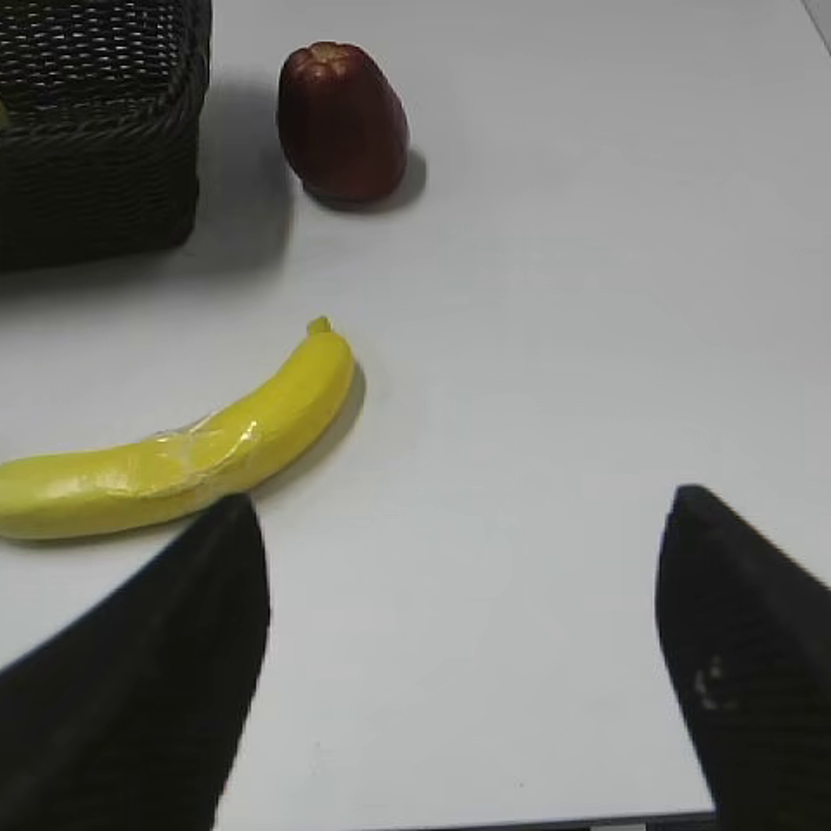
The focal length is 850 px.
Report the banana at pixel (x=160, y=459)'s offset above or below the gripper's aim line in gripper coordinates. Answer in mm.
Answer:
down: 112
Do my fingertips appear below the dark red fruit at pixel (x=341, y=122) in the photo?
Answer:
Yep.
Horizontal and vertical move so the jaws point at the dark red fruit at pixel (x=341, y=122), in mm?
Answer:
left: 64 and up: 9
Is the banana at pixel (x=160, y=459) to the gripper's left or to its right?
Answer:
left
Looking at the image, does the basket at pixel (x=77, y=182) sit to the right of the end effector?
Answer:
Nope.
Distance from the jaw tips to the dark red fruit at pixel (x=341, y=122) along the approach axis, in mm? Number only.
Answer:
401
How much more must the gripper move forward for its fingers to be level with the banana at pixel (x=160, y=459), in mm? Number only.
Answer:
231
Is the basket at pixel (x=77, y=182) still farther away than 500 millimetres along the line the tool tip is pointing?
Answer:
Nope.
